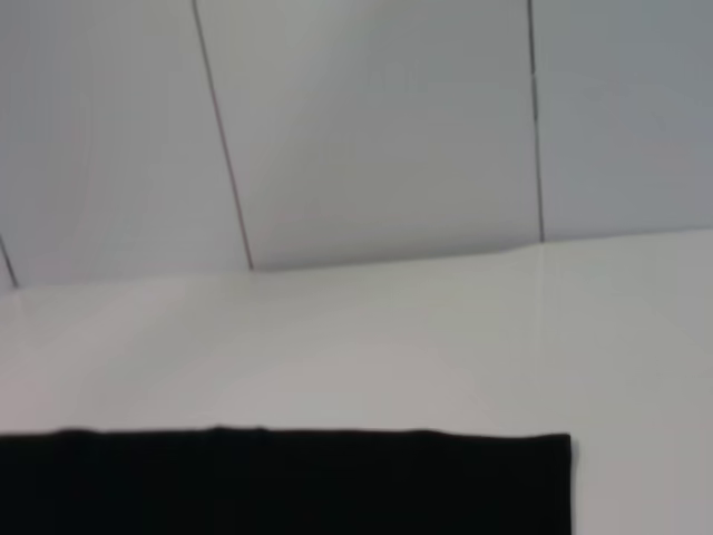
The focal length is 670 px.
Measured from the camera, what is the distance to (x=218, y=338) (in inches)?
27.59

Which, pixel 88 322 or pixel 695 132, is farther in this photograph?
pixel 88 322

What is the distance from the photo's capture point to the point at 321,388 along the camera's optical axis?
1.857 ft

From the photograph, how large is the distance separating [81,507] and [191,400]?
0.447 feet

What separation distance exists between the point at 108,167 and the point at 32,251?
0.191 metres

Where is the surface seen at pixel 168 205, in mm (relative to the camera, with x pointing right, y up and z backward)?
(-259, 85, -903)

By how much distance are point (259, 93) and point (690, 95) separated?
18.63 inches

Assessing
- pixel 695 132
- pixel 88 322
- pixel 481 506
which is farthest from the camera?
pixel 88 322

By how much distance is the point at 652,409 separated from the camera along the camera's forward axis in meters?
0.466

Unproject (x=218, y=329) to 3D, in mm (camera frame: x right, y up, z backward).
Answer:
(-154, -64, -724)

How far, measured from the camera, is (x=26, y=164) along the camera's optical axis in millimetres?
928

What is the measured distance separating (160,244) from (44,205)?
17.6cm

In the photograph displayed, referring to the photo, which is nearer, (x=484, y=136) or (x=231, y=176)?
(x=484, y=136)

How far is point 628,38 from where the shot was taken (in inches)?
27.13

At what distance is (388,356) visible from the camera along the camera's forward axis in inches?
23.65

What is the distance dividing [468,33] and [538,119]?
11.9cm

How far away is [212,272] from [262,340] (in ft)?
0.890

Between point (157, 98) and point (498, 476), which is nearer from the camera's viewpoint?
point (498, 476)

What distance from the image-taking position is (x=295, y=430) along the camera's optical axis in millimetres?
510

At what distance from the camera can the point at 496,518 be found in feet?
1.271

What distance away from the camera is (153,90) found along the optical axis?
84.4 cm

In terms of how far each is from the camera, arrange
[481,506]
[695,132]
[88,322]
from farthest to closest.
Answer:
[88,322] > [695,132] > [481,506]

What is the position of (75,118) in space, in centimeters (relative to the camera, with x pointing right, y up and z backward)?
(-37.4, 19.6, -88.6)
